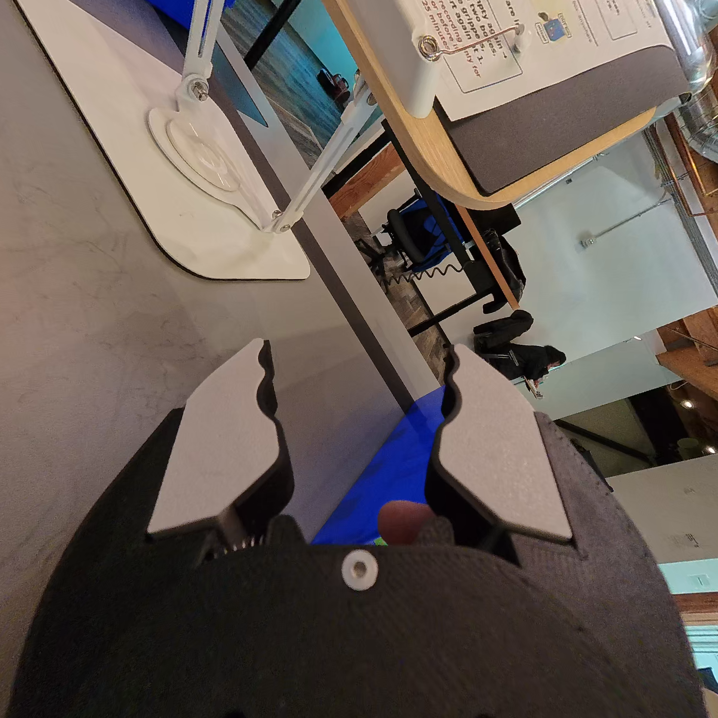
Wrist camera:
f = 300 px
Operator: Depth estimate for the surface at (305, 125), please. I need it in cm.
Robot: Its depth is about 371 centimetres.
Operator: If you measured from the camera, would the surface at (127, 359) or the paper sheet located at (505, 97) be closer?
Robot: The surface at (127, 359) is the nearer one.
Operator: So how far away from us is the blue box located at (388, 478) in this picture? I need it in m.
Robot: 0.20 metres or so.
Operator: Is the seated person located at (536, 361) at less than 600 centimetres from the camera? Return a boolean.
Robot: True
